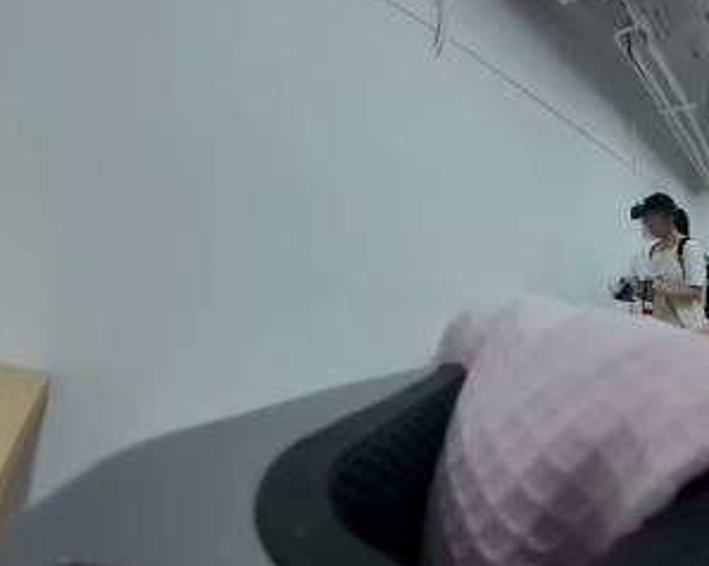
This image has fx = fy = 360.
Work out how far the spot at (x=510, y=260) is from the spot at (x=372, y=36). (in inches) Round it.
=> ~44 inches
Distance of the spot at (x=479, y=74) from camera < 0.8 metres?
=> No
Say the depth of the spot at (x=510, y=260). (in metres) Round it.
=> ~1.51 metres
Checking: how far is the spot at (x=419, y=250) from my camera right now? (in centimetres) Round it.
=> ~129 centimetres
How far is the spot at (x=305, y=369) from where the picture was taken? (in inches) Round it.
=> ~45 inches
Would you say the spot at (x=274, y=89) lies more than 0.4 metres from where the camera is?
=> Yes
